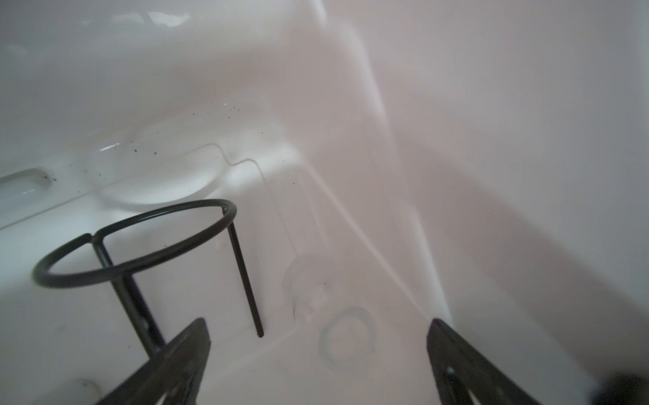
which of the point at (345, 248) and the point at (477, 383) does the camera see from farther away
the point at (345, 248)
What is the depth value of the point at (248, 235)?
roughly 18.6 centimeters
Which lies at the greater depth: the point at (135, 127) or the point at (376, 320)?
the point at (376, 320)
